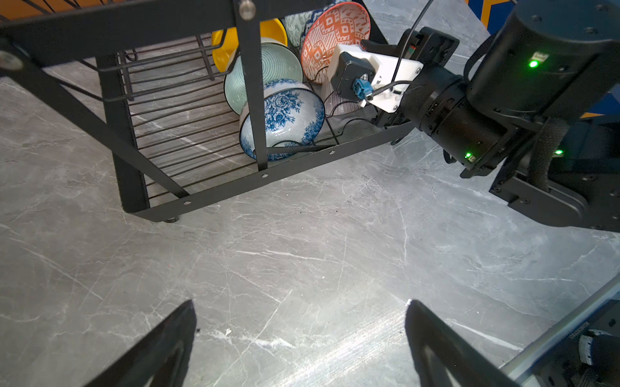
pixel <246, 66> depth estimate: 5 in
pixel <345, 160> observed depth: 14 in
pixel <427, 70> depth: 9 in
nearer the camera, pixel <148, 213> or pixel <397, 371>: pixel <148, 213>
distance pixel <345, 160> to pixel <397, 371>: 11 in
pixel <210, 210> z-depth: 12 in
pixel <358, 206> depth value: 13 in
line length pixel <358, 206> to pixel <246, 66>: 10 in
